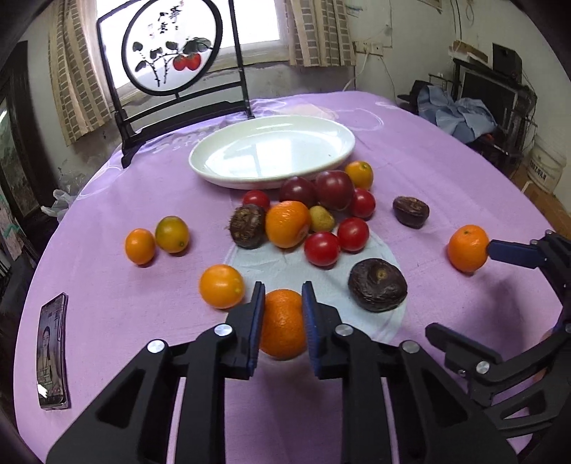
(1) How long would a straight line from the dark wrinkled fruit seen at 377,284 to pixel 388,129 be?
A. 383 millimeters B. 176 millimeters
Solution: A.
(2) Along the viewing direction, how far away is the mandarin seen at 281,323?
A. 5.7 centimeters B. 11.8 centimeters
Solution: B.
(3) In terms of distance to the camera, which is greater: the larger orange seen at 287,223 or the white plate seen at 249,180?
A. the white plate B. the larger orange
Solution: A.
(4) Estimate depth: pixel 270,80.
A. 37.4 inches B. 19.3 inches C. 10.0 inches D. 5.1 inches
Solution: A.
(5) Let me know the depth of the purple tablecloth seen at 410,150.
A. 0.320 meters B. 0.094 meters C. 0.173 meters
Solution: A.
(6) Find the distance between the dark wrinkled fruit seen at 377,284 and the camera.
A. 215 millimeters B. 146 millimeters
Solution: B.
